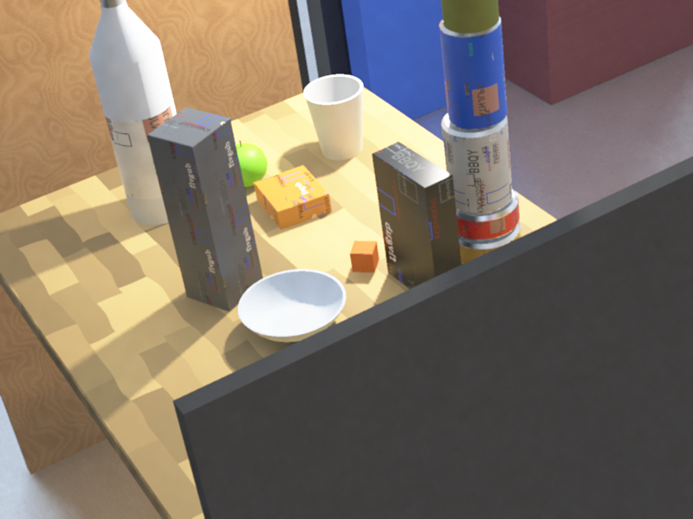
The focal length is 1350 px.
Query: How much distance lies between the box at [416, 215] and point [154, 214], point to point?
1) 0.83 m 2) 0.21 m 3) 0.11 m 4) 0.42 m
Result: 4
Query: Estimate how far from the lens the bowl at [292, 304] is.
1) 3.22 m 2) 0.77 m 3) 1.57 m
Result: 3
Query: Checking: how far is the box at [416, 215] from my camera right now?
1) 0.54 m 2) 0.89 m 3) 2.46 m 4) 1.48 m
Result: 4
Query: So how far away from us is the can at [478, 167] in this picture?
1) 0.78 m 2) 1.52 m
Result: 2
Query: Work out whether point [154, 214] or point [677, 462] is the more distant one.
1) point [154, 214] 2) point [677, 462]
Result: 1
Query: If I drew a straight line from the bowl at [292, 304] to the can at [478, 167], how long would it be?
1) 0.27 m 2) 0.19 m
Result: 1
